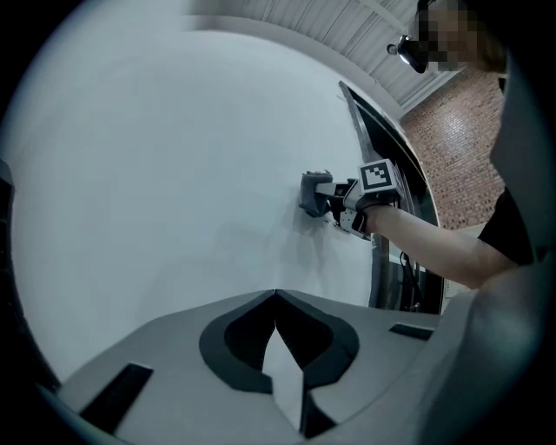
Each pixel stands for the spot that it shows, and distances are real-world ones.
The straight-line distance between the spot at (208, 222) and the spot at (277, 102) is 0.561 metres.
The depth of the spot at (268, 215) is 0.311 metres.
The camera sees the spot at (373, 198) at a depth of 0.200 metres.
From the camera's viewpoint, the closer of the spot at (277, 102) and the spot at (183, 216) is the spot at (183, 216).
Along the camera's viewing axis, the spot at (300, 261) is 0.309 metres out.
